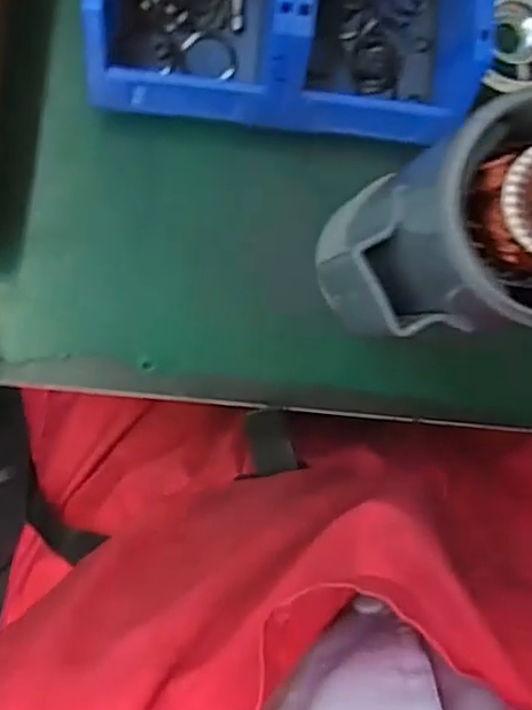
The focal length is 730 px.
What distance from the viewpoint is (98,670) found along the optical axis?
24.5 cm

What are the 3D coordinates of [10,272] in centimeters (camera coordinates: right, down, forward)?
(-15.0, -4.9, 42.3)

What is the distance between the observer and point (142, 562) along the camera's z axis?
0.301 meters

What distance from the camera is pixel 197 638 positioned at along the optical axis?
24.8cm

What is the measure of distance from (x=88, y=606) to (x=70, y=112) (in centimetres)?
28.0

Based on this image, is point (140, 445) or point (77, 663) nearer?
point (77, 663)

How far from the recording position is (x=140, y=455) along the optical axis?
0.515 m

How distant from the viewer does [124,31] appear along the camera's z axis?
16.47 inches

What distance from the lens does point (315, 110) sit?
394 millimetres

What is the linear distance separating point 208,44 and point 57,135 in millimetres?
105

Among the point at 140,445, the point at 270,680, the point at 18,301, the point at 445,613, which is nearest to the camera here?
the point at 270,680

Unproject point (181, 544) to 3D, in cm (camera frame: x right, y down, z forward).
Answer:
(-3.6, 7.9, 31.1)

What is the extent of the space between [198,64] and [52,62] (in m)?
0.087

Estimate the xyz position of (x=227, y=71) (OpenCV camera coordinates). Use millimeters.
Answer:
(-23, -172, 431)

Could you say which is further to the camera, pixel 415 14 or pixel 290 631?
pixel 415 14

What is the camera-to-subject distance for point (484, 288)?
243 mm

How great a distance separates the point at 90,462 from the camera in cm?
51.9

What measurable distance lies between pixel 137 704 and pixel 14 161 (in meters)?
0.308

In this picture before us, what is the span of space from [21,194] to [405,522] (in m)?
0.286

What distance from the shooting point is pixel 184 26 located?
0.425m

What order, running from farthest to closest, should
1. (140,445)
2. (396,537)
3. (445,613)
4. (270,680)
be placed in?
1. (140,445)
2. (396,537)
3. (445,613)
4. (270,680)

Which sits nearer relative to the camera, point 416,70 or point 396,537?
point 396,537

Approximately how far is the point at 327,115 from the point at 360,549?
0.235m
